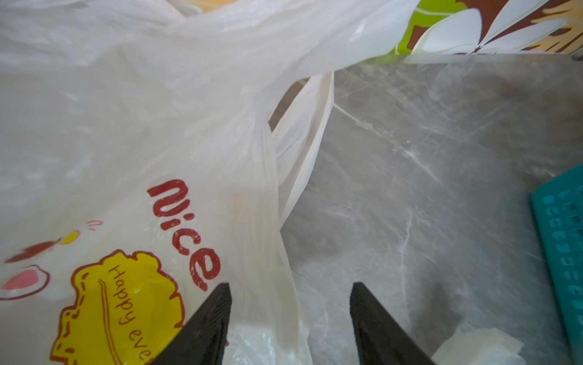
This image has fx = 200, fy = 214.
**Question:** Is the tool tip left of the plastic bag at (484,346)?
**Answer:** Yes

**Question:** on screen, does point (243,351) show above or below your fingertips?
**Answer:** Below

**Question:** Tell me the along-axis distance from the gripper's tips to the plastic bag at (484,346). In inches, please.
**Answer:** 0.3

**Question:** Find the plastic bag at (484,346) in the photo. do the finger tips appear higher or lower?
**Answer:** Higher

